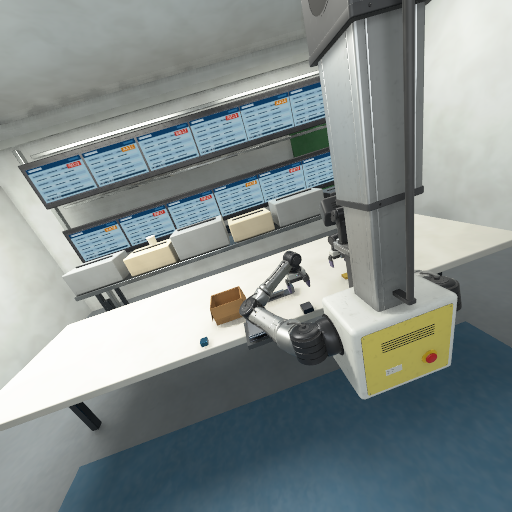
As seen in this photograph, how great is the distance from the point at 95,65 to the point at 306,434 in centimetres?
410.2

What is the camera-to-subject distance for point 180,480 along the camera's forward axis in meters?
1.31

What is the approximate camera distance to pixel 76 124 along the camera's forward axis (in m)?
3.05

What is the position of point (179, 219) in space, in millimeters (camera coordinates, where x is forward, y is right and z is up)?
(3203, -1168, 557)

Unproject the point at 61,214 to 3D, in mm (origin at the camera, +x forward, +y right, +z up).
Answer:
(3164, -2933, 626)

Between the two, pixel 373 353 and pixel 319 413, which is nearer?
pixel 373 353

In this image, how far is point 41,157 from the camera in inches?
114.83

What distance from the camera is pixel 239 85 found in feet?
10.75

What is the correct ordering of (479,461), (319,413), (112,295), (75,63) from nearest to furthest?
(479,461) → (319,413) → (75,63) → (112,295)

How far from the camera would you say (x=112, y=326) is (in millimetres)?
1677

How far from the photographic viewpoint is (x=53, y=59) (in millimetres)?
2134

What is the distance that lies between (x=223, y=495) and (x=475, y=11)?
4.69 meters

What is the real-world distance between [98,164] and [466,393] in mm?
4247

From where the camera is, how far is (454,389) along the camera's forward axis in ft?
4.35

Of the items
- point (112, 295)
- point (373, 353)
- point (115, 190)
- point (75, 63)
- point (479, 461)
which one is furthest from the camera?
point (112, 295)

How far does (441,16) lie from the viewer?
2.44 metres

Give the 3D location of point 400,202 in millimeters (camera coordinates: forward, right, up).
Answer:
(456, 314, 116)

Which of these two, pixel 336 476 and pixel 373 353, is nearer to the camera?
pixel 373 353

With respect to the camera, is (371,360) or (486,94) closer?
(371,360)

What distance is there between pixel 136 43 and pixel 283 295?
10.124 feet

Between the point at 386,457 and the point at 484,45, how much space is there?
12.550 ft

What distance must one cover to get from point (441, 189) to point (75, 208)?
574.0 centimetres

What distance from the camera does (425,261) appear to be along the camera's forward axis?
1.29 m
